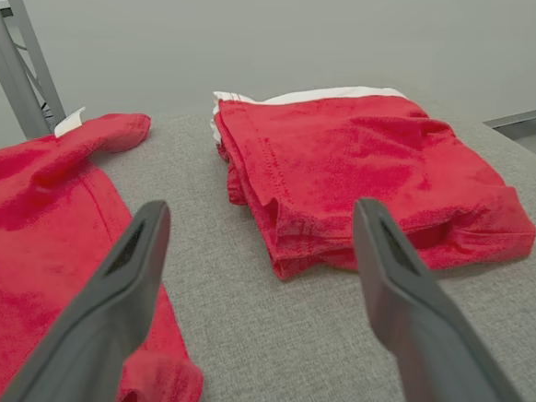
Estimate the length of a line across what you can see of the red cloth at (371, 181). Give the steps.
True size ≈ 14.5 cm
Edges: (228, 191), (497, 173)
Size in pixels = sqrt((497 - 228)^2 + (191 - 173)^2) = 270 px
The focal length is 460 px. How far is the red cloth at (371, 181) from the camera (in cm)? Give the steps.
Distance = focal length * true size / size in pixels = 460 * 14.5 / 270 = 24.7 cm
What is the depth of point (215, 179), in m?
0.306
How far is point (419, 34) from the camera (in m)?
0.773
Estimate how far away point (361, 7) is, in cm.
72.5
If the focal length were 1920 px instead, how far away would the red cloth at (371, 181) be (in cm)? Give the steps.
Distance = focal length * true size / size in pixels = 1920 * 14.5 / 270 = 103.1 cm
